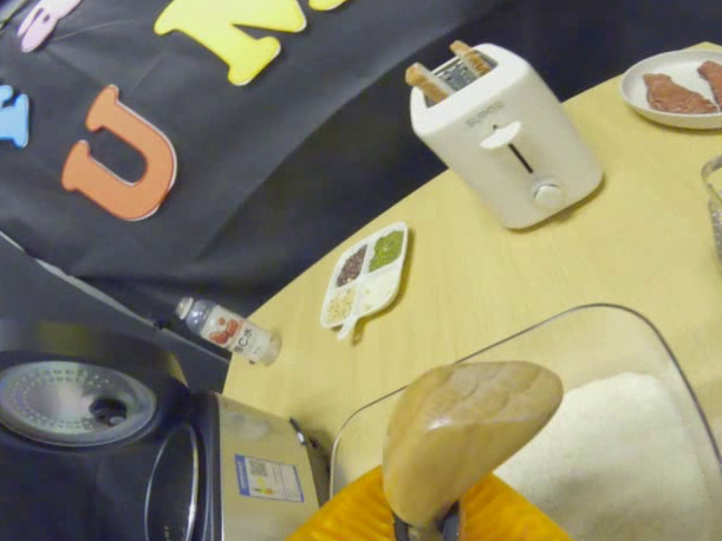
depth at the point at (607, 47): 44cm
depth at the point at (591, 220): 31cm
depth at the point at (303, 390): 50cm
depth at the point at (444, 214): 50cm
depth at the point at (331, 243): 78cm
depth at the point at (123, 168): 67cm
